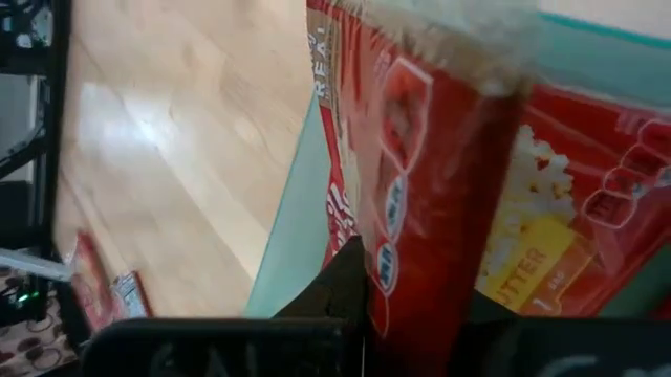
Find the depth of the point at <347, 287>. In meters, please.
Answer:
0.069
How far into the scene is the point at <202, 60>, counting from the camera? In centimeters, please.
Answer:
29.4
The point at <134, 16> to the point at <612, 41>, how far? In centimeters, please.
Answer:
42.4
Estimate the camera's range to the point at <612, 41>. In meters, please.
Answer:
0.123
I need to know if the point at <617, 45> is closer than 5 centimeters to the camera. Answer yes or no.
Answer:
No.
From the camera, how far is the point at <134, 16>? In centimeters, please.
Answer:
36.4
